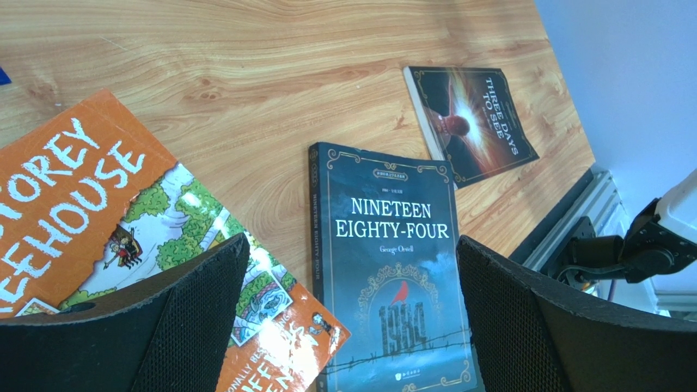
In this picture, the orange book is positioned, with respect to the cover at [460, 96], to the left.
Sliding the orange book over to the cover at [460, 96] would move it in the image in this vertical direction: up.
the cover at [460, 96] is the destination; in depth from the camera, the orange book goes farther
